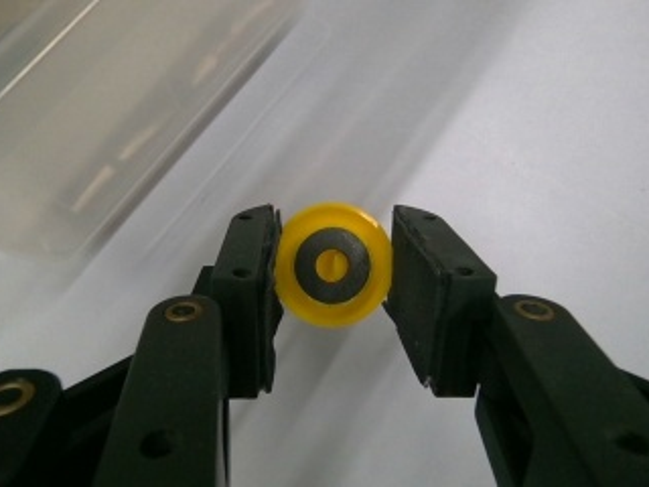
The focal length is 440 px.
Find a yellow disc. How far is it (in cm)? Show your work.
Pixel: (341, 218)
Edges: (332, 203), (332, 327)
Apparent size = 327 - 203 = 124 px
Physical size ~ 2.7 cm
Distance from the camera = focal length * physical size / apparent size = 440 * 2.7 / 124 = 9.6 cm
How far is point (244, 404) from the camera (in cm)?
12.7
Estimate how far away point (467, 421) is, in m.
0.13
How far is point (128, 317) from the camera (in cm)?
13.4
